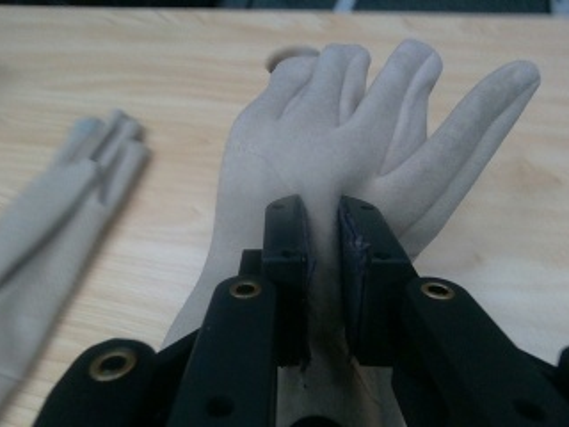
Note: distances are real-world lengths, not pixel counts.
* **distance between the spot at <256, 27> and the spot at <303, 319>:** 14.0 in
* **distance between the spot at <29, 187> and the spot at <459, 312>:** 10.5 in
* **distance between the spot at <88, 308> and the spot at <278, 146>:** 6.7 in
